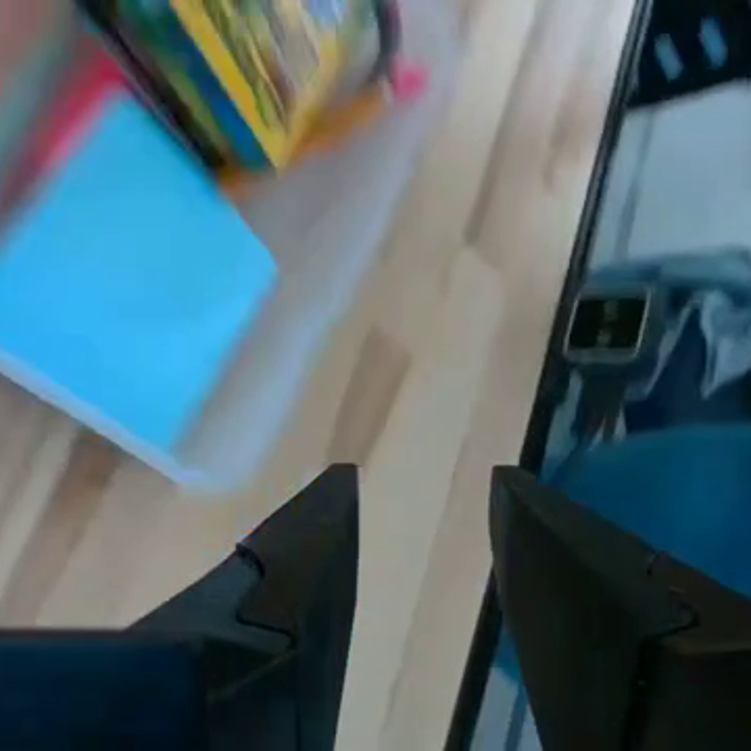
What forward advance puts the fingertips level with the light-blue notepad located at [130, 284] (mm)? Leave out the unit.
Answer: 107
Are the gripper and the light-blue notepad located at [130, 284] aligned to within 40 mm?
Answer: no
